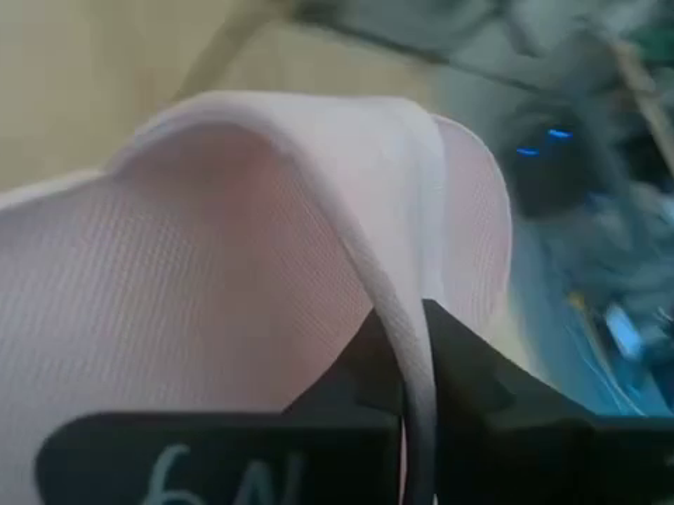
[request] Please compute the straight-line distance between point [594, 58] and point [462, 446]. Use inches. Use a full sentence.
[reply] The distance separating point [594, 58] and point [462, 446] is roughly 136.5 inches.
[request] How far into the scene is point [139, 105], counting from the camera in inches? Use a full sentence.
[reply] The depth of point [139, 105] is 16.2 inches.
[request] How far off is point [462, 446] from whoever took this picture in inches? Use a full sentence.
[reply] Seen from the camera, point [462, 446] lies at a depth of 2.5 inches.
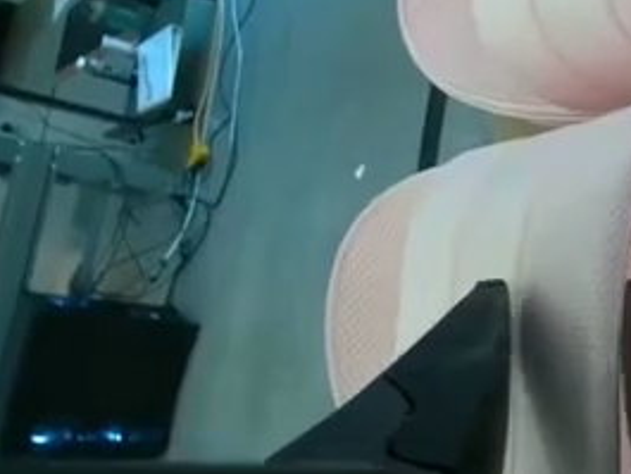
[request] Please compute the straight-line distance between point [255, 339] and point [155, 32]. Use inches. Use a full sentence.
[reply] The distance separating point [255, 339] and point [155, 32] is roughly 60.4 inches.
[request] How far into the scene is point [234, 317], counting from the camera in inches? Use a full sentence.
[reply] The depth of point [234, 317] is 104.6 inches.
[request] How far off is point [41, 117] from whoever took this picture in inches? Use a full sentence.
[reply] Seen from the camera, point [41, 117] lies at a depth of 133.2 inches.
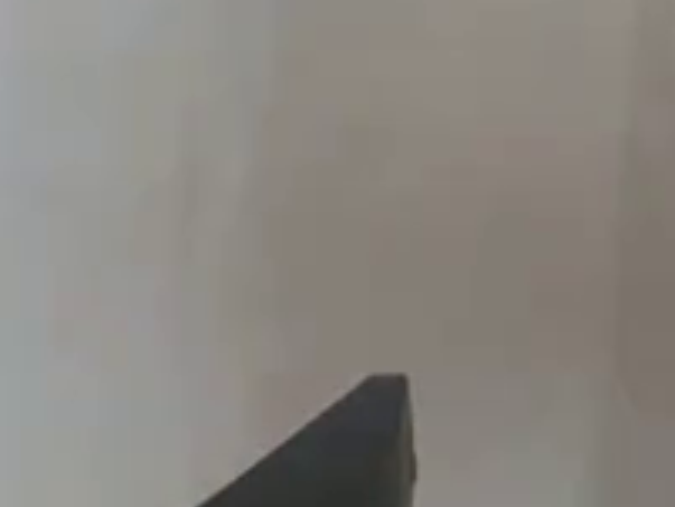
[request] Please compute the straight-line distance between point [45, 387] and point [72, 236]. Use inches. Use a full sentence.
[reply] The distance separating point [45, 387] and point [72, 236] is roughly 0.9 inches.
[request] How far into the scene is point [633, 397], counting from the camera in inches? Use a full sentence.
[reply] The depth of point [633, 397] is 5.6 inches.
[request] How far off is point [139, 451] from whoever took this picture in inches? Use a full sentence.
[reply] Seen from the camera, point [139, 451] lies at a depth of 6.4 inches.
